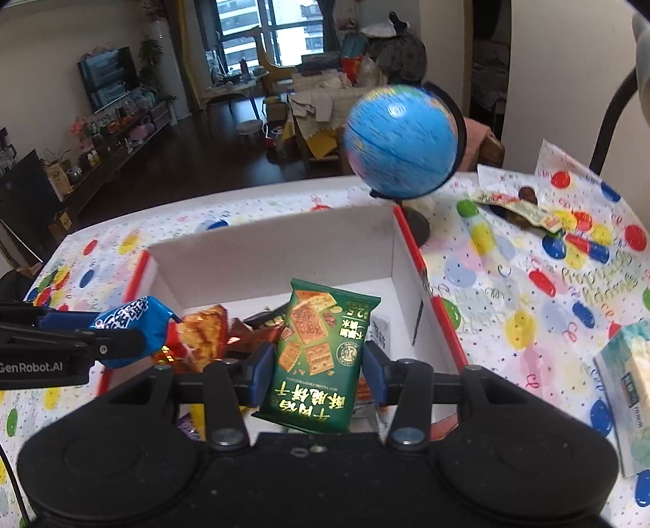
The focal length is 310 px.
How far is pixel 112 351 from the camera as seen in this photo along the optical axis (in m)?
0.135

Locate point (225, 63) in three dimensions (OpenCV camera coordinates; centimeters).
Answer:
(-155.7, -320.5, 393.2)

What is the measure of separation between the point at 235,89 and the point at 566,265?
346.6 centimetres

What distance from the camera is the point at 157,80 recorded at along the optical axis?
3412mm

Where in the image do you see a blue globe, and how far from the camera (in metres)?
[402,140], 0.293 metres

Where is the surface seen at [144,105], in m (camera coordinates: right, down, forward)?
(-2.403, -2.166, 3.216)

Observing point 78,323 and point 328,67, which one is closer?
point 78,323

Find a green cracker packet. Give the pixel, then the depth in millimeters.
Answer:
[320, 354], 142 millimeters

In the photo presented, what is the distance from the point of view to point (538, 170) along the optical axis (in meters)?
0.479

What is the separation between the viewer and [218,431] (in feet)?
0.181

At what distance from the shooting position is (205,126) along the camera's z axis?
3.461m

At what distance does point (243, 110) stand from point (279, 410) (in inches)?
165.15

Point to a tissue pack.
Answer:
(631,383)

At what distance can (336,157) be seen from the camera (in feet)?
6.638

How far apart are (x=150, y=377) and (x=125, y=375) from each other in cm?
20.1

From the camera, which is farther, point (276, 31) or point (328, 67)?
point (276, 31)

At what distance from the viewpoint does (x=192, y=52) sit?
11.747 feet

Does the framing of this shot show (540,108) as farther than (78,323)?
Yes

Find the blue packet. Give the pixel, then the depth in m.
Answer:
(132, 321), 0.170 m

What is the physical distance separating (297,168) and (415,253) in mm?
2109

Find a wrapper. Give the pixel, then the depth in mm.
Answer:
(515, 206), 417 mm

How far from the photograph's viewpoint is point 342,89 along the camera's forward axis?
1709mm
